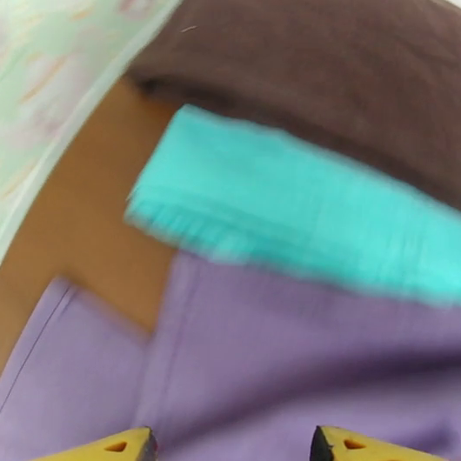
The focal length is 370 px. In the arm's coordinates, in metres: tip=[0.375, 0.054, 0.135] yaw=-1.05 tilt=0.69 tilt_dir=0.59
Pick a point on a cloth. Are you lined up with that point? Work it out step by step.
Cloth: pixel (259, 357)
Spot straight below the gripper: (254, 383)
Offset right in the picture ≈ 0.003 m
Offset up in the picture ≈ 0.015 m
Picture right, in the arm's axes = (cos(yaw), sin(yaw)) = (cos(-1.05), sin(-1.05)) = (0.498, -0.867)
Picture up, in the arm's axes = (-sin(yaw), cos(yaw)) = (0.867, 0.498)
Move = offset right × picture right + offset up × picture up = 0.003 × (0.498, -0.867) + 0.015 × (0.867, 0.498) = (0.014, 0.005) m
Target = tip + move = (0.375, 0.054) + (0.014, 0.005) = (0.389, 0.059) m
Distance to move = √(0.014² + 0.005²) = 0.015 m
Lined up (within 0.02 m)? 0.015 < 0.02, so yes
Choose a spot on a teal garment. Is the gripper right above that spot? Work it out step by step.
Teal garment: pixel (230, 190)
Spot straight below the gripper: (254, 383)
Offset right in the picture ≈ -0.014 m
Offset up in the picture ≈ 0.112 m
Picture right, in the arm's axes = (cos(yaw), sin(yaw)) = (cos(-1.05), sin(-1.05)) = (0.498, -0.867)
Picture up, in the arm's axes = (-sin(yaw), cos(yaw)) = (0.867, 0.498)
Move = offset right × picture right + offset up × picture up = -0.014 × (0.498, -0.867) + 0.112 × (0.867, 0.498) = (0.090, 0.068) m
Target = tip + move = (0.375, 0.054) + (0.090, 0.068) = (0.465, 0.122) m
Distance to move = √(0.090² + 0.068²) = 0.113 m
Lined up (within 0.02 m)? 0.113 ≥ 0.02, so no
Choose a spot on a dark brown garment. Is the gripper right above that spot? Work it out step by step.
Dark brown garment: pixel (437, 95)
Spot straight below the gripper: (254, 383)
Offset right in the picture ≈ 0.120 m
Offset up in the picture ≈ 0.171 m
Picture right, in the arm's axes = (cos(yaw), sin(yaw)) = (cos(-1.05), sin(-1.05)) = (0.498, -0.867)
Picture up, in the arm's axes = (-sin(yaw), cos(yaw)) = (0.867, 0.498)
Move = offset right × picture right + offset up × picture up = 0.120 × (0.498, -0.867) + 0.171 × (0.867, 0.498) = (0.208, -0.019) m
Target = tip + move = (0.375, 0.054) + (0.208, -0.019) = (0.583, 0.035) m
Distance to move = √(0.208² + (-0.019)²) = 0.209 m
Lined up (within 0.02 m)? 0.209 ≥ 0.02, so no
